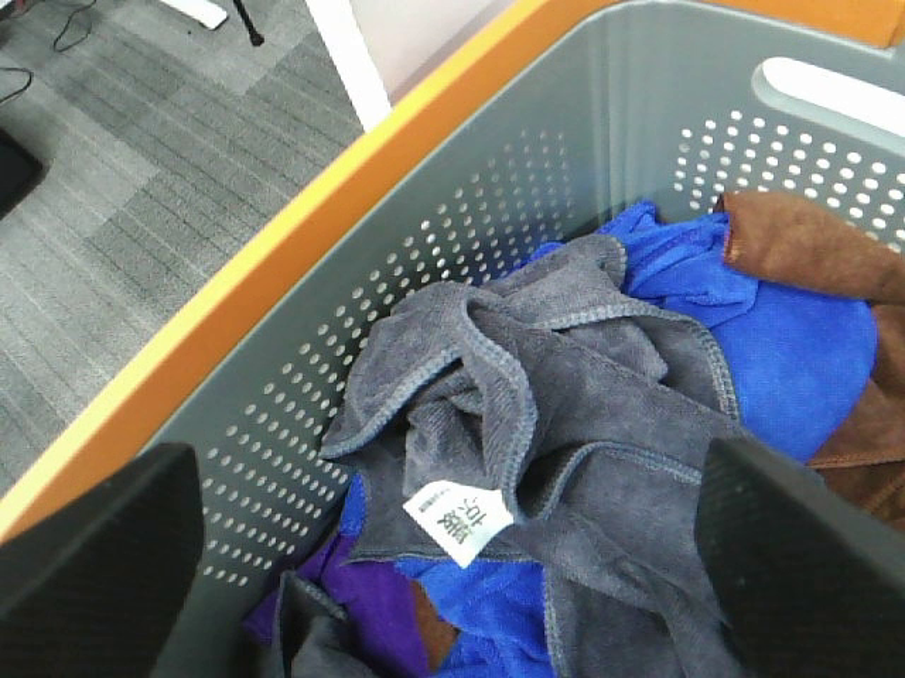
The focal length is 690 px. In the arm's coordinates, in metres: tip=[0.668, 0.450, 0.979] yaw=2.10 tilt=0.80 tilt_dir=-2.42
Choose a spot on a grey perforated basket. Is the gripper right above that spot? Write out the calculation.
Grey perforated basket: pixel (467, 225)
Going straight down, the gripper lands at: (528, 569)
Error right in the picture ≈ -0.018 m
Error up in the picture ≈ 0.144 m
Picture right, in the arm's axes = (cos(yaw), sin(yaw)) = (cos(2.10), sin(2.10)) = (-0.505, 0.863)
Picture up, in the arm's axes = (-sin(yaw), cos(yaw)) = (-0.863, -0.505)
Move = error right × picture right + error up × picture up = -0.018 × (-0.505, 0.863) + 0.144 × (-0.863, -0.505) = (-0.115, -0.088) m
Goal = tip + move = (0.668, 0.450) + (-0.115, -0.088) = (0.553, 0.362) m
Distance to move = √((-0.115)² + (-0.088)²) = 0.145 m
Lined up (within 0.02 m)? 0.145 ≥ 0.02, so no
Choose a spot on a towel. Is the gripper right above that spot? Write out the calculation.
Towel: pixel (566, 411)
Going straight down, the gripper lands at: (528, 569)
Error right in the picture ≈ 0.020 m
Error up in the picture ≈ 0.048 m
Picture right, in the arm's axes = (cos(yaw), sin(yaw)) = (cos(2.10), sin(2.10)) = (-0.505, 0.863)
Picture up, in the arm's axes = (-sin(yaw), cos(yaw)) = (-0.863, -0.505)
Move = error right × picture right + error up × picture up = 0.020 × (-0.505, 0.863) + 0.048 × (-0.863, -0.505) = (-0.052, -0.007) m
Goal = tip + move = (0.668, 0.450) + (-0.052, -0.007) = (0.616, 0.443) m
Distance to move = √((-0.052)² + (-0.007)²) = 0.052 m
Lined up (within 0.02 m)? 0.052 ≥ 0.02, so no
